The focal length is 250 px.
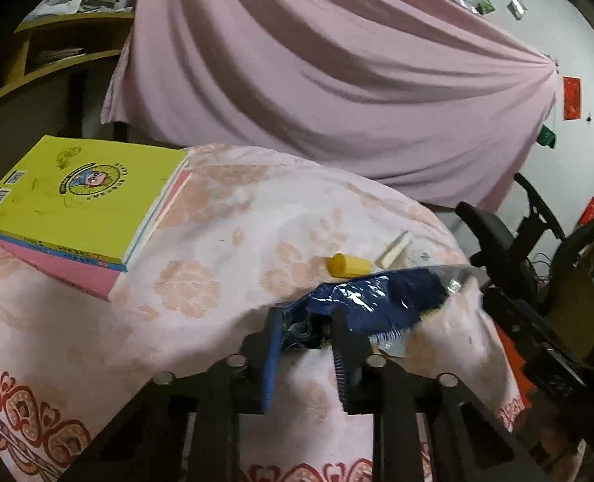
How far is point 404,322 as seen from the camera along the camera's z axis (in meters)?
0.132

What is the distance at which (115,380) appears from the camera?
0.071 meters

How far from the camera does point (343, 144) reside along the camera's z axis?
0.849 m

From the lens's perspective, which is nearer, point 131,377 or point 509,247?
point 131,377

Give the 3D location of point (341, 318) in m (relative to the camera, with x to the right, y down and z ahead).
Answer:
(0.020, 0.034, 0.103)

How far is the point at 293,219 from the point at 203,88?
75.1 cm

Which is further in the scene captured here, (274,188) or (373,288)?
(274,188)

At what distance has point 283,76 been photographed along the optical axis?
0.671m

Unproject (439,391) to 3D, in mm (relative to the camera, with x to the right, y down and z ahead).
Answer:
(44, 47, 56)

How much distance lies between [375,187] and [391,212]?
3.4 centimetres

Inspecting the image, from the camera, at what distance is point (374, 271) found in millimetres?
183

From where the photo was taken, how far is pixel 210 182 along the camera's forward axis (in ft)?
0.595

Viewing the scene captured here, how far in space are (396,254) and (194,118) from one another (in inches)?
31.72

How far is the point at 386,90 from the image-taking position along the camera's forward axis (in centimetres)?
71.9

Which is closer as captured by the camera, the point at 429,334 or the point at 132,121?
the point at 429,334

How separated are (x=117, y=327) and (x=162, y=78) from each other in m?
0.843

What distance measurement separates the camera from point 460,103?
0.734 m

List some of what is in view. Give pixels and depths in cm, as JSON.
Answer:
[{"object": "floral-clothed worktop", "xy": [207, 262], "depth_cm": 13.3}, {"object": "blue snack wrapper", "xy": [376, 299], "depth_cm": 13.3}, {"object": "yellow cap", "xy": [348, 265], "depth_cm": 15.8}]
